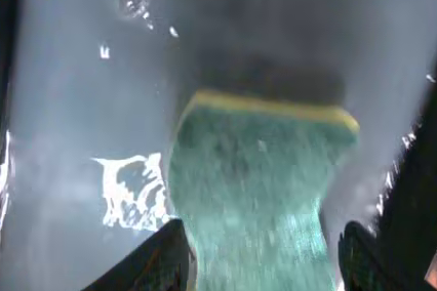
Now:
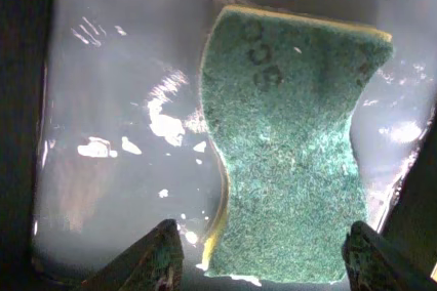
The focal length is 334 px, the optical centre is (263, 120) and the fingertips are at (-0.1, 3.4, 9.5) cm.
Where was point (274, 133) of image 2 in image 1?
[241, 220]
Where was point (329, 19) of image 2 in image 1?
[295, 105]
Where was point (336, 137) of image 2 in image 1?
[305, 218]
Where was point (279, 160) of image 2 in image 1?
[246, 245]
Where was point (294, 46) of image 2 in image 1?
[261, 139]
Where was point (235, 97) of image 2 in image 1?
[202, 186]
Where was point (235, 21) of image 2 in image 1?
[203, 116]
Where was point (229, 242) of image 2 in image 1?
out of view
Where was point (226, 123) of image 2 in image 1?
[193, 210]
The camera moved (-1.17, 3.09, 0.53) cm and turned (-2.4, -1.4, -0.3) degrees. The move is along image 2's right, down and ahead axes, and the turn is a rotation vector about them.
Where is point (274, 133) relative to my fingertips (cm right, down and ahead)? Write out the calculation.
In image 1: (241, 220)
Lens distortion: small
With the camera's turn undone = (241, 220) rotated by (2.4, 1.4, 0.3) degrees = (249, 205)
Parallax in y = 205 - 133 = 72 px
Pixels from centre = 205 - 120 = 85 px
Depth = (focal length * move down - pixels from centre * move ahead) / parallax = (334 * 3.09 - 85 * 0.53) / 72 = (1032.06 - 45.05) / 72 = 987.01 / 72 = 13.7 cm
Right of the camera = (x - centre x) * depth / focal length = (274 - 263) * 13.7 / 334 = 0.5 cm
Down from the camera = (y - centre y) * depth / focal length = (133 - 120) * 13.7 / 334 = 0.5 cm
Offset = (right, down, depth) - fingertips = (0.5, 0.5, 13.7) - (-0.1, 3.4, 9.5) = (0.6, -2.9, 4.2) cm
Between the fingers? no
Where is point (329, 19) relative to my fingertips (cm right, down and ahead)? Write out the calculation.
In image 1: (295, 105)
Lens distortion: small
With the camera's turn undone = (295, 105) rotated by (2.4, 1.4, 0.3) degrees = (303, 91)
Parallax in y = 91 - 19 = 72 px
Pixels from centre = 91 - 120 = -29 px
Depth = (focal length * move down - pixels from centre * move ahead) / parallax = (334 * 3.09 - (-29) * 0.53) / 72 = (1032.06 - (-15.37)) / 72 = 1047.43 / 72 = 14.5 cm
Right of the camera = (x - centre x) * depth / focal length = (329 - 263) * 14.5 / 334 = 2.9 cm
Down from the camera = (y - centre y) * depth / focal length = (19 - 120) * 14.5 / 334 = -4.4 cm
Offset = (right, down, depth) - fingertips = (2.9, -4.4, 14.5) - (-0.1, 3.4, 9.5) = (3.0, -7.8, 5.0) cm
Between the fingers? no
